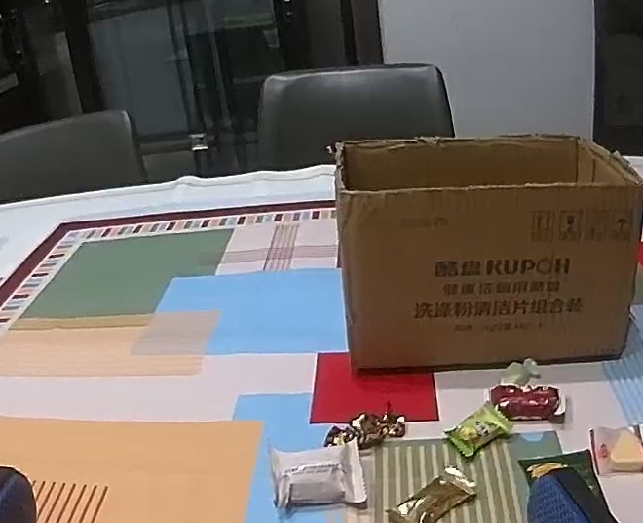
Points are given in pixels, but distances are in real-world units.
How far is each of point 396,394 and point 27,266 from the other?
544 mm

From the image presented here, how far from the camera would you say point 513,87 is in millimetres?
1536

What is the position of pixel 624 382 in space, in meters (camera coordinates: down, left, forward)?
(0.094, -0.247, 0.434)

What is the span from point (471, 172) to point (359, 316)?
189 mm

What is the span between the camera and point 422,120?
112.3 cm

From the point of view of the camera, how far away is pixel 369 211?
1.361ft

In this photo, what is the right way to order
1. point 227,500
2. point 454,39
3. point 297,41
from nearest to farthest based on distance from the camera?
point 227,500 < point 454,39 < point 297,41

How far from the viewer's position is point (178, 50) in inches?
66.56

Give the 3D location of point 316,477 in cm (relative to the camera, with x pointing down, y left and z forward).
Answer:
(13.5, 0.2, 35.9)

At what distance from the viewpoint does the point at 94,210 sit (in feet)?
2.958

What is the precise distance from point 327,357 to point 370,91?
0.760m

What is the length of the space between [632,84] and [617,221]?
3552 millimetres

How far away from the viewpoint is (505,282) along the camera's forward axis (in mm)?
431

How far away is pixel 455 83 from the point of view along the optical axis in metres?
1.547

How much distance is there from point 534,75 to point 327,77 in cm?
69.1

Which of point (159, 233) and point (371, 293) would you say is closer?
point (371, 293)

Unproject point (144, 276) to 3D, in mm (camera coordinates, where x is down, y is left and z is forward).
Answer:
(16, 204, 672)

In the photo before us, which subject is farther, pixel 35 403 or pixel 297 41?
pixel 297 41

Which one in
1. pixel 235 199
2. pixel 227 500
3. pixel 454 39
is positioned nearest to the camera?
pixel 227 500

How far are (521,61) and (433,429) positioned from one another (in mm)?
1350

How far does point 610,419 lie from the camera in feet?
1.318

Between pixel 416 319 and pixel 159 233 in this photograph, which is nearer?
pixel 416 319

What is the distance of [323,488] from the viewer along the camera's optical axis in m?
0.359
